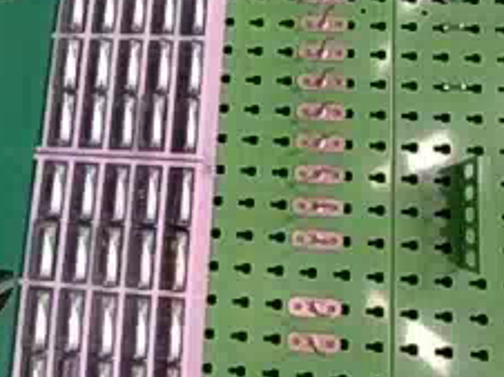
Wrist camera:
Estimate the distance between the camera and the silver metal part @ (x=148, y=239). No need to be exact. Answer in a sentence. Along the camera's viewing axis, the silver metal part @ (x=148, y=239) is 0.60 metres out.
